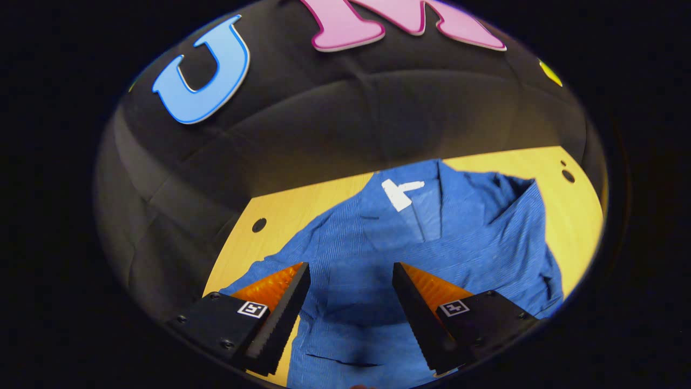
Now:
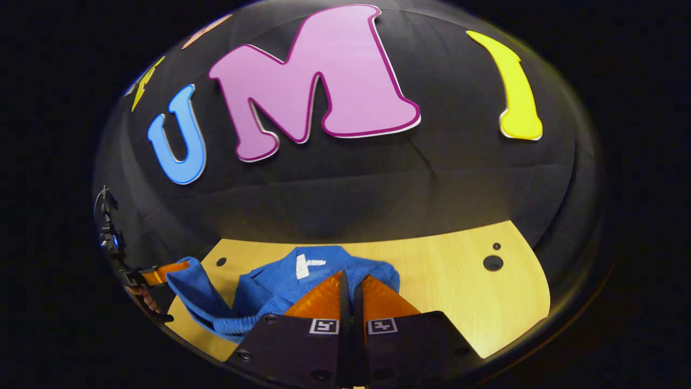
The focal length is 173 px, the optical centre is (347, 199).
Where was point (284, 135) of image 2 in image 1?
[393, 25]
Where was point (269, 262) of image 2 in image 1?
[337, 203]
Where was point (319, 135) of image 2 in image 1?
[432, 33]
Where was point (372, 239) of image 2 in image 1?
[465, 156]
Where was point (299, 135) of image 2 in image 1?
[413, 27]
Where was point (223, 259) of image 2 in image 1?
[262, 221]
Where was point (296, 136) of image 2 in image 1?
[410, 28]
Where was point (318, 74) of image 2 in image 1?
out of view
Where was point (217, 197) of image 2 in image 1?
[257, 121]
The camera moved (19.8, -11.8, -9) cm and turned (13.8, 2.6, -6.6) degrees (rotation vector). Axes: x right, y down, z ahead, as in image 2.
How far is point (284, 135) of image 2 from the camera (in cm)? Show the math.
Match in image 1: (393, 25)
Lens distortion: too large to triangulate
Estimated depth ≈ 26.5 cm
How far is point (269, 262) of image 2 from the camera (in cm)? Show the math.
Match in image 1: (337, 203)
Lens distortion: too large to triangulate
Estimated depth ≈ 45.0 cm
